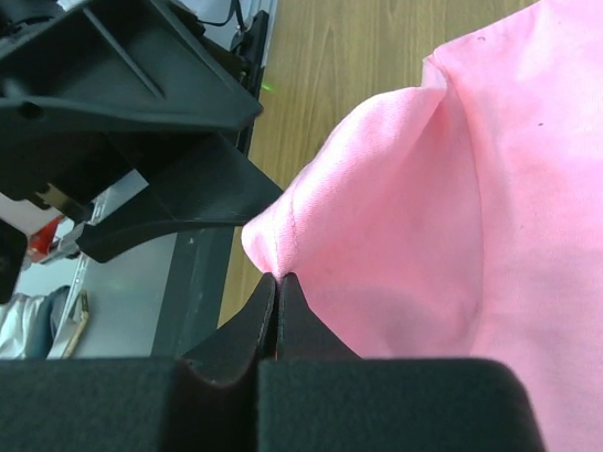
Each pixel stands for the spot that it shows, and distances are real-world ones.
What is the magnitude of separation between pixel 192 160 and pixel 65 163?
0.205ft

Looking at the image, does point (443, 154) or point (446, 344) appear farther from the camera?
point (443, 154)

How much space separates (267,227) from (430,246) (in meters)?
0.089

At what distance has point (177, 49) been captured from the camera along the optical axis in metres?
0.166

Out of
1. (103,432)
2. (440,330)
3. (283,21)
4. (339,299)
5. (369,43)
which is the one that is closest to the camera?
(103,432)

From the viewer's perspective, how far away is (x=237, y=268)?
0.382m

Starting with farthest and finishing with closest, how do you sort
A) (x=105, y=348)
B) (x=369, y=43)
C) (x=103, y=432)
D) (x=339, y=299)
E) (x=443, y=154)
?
1. (x=105, y=348)
2. (x=369, y=43)
3. (x=443, y=154)
4. (x=339, y=299)
5. (x=103, y=432)

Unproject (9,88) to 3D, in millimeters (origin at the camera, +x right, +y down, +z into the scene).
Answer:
(-110, -52, 162)

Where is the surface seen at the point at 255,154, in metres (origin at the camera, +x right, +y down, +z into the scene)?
(-0.045, -0.070, 0.427)

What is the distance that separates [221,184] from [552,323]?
0.541 ft

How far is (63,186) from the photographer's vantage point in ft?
0.736

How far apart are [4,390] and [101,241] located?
8.52 inches

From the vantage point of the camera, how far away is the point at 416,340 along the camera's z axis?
0.191 meters

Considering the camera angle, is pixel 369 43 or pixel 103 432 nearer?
pixel 103 432

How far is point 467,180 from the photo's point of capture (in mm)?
221

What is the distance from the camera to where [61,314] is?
2.883 ft

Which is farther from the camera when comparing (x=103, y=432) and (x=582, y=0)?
(x=582, y=0)

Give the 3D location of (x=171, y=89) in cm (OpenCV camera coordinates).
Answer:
(-4.8, -5.0, 15.9)

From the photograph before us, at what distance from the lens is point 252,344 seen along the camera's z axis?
8.7 centimetres

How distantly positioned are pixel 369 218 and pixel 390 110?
0.045 meters

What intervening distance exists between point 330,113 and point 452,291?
0.202 metres

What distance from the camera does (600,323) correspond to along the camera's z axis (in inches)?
6.51

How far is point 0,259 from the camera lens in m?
0.217
